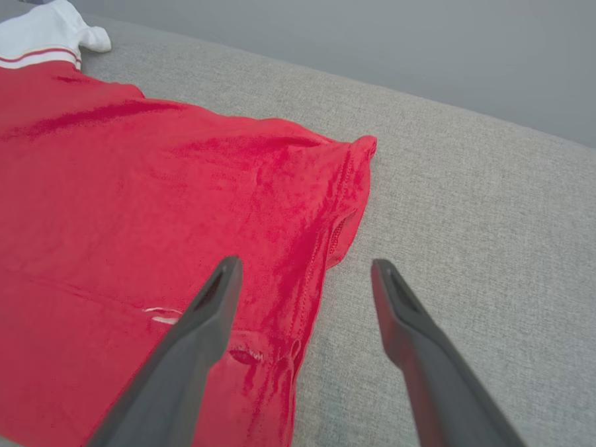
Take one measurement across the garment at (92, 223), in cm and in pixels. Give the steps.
Actual size ≈ 24.7 cm
Edges: (25, 446), (134, 86)
Apparent size = sqrt((134 - 25)^2 + (446 - 86)^2) = 376 px
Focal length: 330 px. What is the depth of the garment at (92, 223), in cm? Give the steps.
Depth = focal length * actual size / apparent size = 330 * 24.7 / 376 = 21.7 cm
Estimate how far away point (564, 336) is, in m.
0.20
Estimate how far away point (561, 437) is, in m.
0.17
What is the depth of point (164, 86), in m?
0.28
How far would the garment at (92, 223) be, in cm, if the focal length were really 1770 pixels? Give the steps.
Depth = focal length * actual size / apparent size = 1770 * 24.7 / 376 = 116.3 cm
